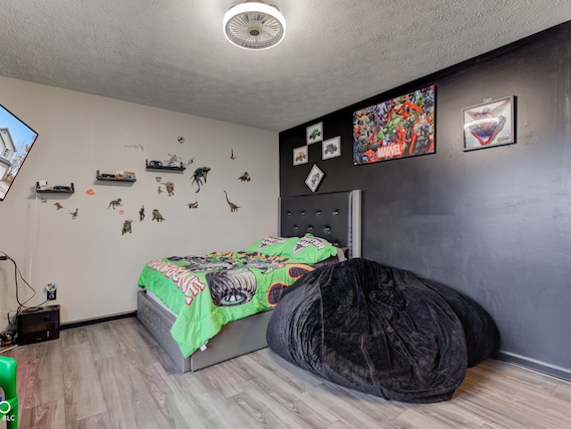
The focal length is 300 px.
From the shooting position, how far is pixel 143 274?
3.37 meters

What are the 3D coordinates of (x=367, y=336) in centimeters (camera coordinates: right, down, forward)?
(56, 83, 201)

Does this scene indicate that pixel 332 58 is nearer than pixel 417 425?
No

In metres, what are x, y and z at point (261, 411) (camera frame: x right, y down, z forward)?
(-0.14, 1.18, 1.77)

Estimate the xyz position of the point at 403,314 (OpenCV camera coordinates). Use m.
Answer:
(0.90, 0.76, 2.23)

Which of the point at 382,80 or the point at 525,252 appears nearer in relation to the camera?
the point at 525,252

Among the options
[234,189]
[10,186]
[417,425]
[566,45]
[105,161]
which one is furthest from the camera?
[234,189]

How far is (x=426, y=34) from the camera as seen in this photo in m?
2.16

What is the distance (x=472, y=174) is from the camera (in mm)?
2498

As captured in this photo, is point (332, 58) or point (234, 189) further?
point (234, 189)

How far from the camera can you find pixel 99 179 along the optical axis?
3.26 meters

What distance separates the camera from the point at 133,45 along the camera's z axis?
7.57 ft

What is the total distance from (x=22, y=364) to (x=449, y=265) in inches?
142

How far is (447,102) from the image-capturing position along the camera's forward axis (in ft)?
8.74

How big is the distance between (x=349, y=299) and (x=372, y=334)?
33cm

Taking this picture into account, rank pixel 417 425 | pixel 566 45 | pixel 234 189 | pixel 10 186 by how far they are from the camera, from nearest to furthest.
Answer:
1. pixel 417 425
2. pixel 566 45
3. pixel 10 186
4. pixel 234 189

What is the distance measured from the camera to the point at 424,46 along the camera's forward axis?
2.31m

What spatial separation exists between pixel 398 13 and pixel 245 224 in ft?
10.3

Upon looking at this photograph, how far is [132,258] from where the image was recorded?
11.4ft

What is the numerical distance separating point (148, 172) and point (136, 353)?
201 centimetres

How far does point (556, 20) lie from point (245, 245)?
386cm

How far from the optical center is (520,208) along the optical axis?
2239mm

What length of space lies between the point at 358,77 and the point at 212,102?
169 centimetres
